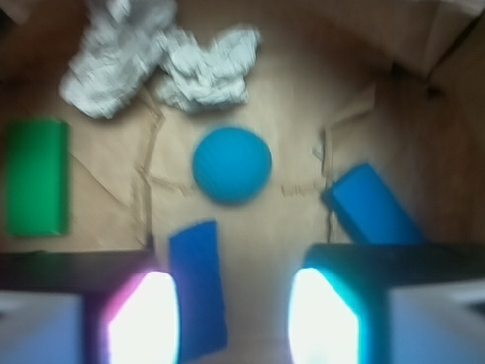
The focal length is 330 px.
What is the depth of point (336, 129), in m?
0.190
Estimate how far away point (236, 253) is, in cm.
18.5
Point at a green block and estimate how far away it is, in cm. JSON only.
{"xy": [36, 149], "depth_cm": 17.3}
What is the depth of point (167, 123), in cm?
19.0
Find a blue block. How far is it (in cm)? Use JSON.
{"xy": [369, 212], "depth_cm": 17.2}
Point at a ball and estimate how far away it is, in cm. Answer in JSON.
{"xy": [231, 165], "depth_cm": 15.9}
